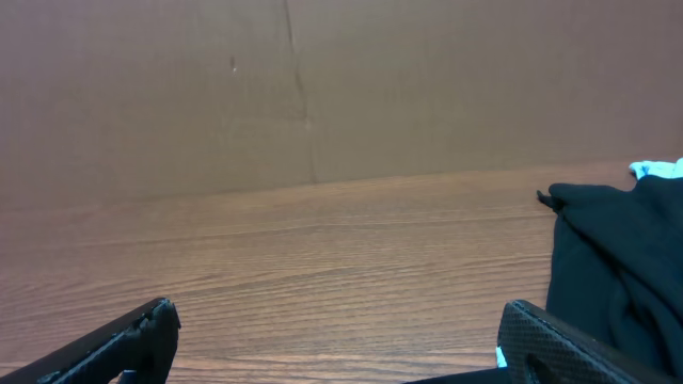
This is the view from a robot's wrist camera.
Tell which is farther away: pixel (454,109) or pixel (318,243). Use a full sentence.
Of pixel (454,109) and pixel (318,243), the one sitting further away is pixel (454,109).
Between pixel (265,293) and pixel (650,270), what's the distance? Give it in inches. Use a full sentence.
Between pixel (265,293) and pixel (650,270), the distance is 14.3 in.
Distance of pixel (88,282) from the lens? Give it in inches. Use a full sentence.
From the viewpoint of this photo, pixel (88,282) is 17.8 in away.
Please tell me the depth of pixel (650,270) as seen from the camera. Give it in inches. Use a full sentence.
The photo places pixel (650,270) at a depth of 11.5 in.
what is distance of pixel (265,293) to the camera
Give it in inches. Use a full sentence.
From the lens, pixel (265,293) is about 15.3 in away.
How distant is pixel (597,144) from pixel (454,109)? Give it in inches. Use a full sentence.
Going straight from pixel (454,109) to pixel (597,144) covers 10.1 in.
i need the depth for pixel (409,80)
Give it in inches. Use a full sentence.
The scene depth at pixel (409,80) is 21.9 in.
